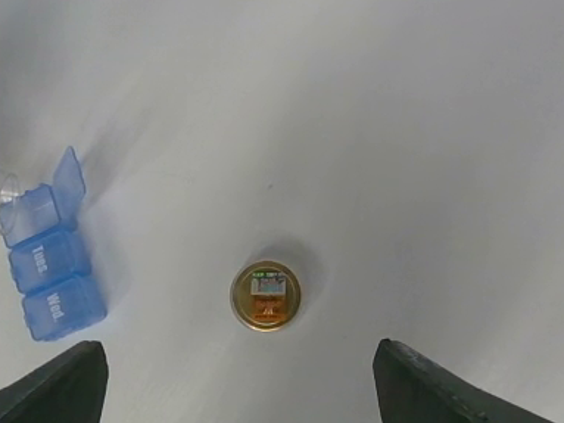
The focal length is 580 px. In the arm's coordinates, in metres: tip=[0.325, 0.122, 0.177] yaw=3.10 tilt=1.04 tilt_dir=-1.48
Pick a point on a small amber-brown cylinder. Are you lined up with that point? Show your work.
Small amber-brown cylinder: at (267, 295)
Going straight down, the gripper lands at: (315, 361)
Error right in the image ≈ -0.022 m
Error up in the image ≈ 0.034 m
Image right, in the arm's axes = (cos(yaw), sin(yaw)) = (cos(3.10), sin(3.10)) = (-0.999, 0.042)
Image up, in the arm's axes = (-sin(yaw), cos(yaw)) = (-0.042, -0.999)
Move = error right * image right + error up * image up = -0.022 * (-0.999, 0.042) + 0.034 * (-0.042, -0.999) = (0.021, -0.035) m
Goal = tip + move = (0.325, 0.122) + (0.021, -0.035) = (0.346, 0.087) m
Length of the move = sqrt(0.021^2 + (-0.035)^2) = 0.041 m
Lined up (within 0.02 m)? 0.041 >= 0.02, so no
